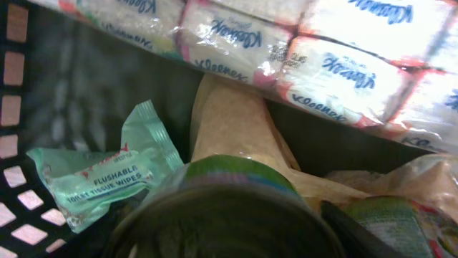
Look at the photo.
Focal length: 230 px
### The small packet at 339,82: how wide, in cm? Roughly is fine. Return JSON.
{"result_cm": 3}

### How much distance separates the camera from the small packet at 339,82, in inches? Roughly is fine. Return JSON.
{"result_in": 4}

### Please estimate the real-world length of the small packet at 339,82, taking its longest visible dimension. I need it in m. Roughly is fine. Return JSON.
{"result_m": 0.05}

